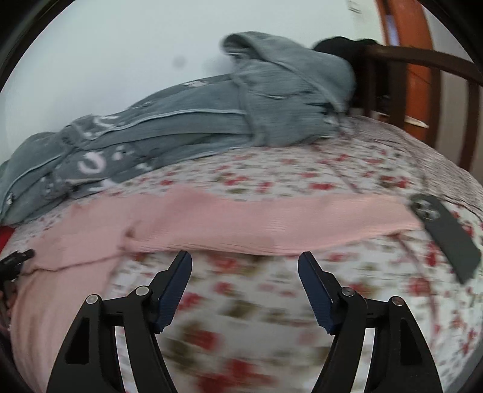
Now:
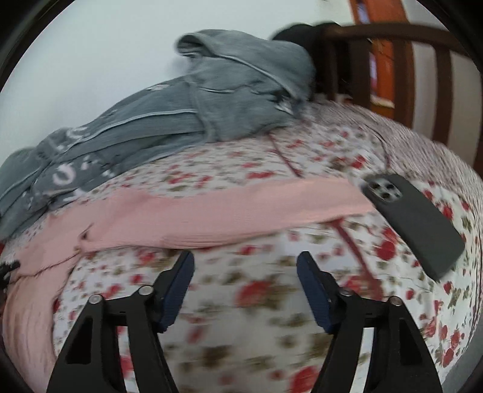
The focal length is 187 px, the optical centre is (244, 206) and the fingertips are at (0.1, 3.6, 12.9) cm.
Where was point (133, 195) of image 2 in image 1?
[186, 193]
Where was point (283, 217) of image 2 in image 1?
[357, 228]
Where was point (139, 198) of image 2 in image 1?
[195, 197]
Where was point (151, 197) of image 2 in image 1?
[209, 198]
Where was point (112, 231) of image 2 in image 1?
[163, 231]
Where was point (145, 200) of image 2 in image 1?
[202, 201]
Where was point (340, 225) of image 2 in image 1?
[399, 238]
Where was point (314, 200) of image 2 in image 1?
[377, 215]
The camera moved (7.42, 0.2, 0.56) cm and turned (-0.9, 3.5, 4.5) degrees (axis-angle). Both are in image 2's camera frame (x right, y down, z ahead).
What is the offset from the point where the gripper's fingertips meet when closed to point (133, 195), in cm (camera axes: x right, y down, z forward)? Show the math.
In image 1: (186, 193)
Lens distortion: too large to triangulate
Estimated depth ≈ 22.9 cm
Right of the camera ≈ -15.6 cm
Down from the camera ≈ -1.5 cm
From the fingertips = (right, down, depth) - fingertips = (-15.6, -1.5, 22.9) - (0.1, 3.6, 12.9) = (-15.7, -5.1, 10.0) cm
Between the fingers? no
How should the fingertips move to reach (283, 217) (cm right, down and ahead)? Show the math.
In image 1: (357, 228)
Lens distortion: too large to triangulate
Estimated depth ≈ 17.5 cm
Right of the camera = (x - centre x) · depth / focal length = (283 - 244) · 17.5 / 187 = 3.6 cm
Down from the camera = (y - centre y) · depth / focal length = (217 - 206) · 17.5 / 187 = 1.0 cm
From the fingertips = (right, down, depth) - fingertips = (3.6, 1.0, 17.5) - (0.1, 3.6, 12.9) = (3.5, -2.6, 4.6) cm
Between the fingers? no
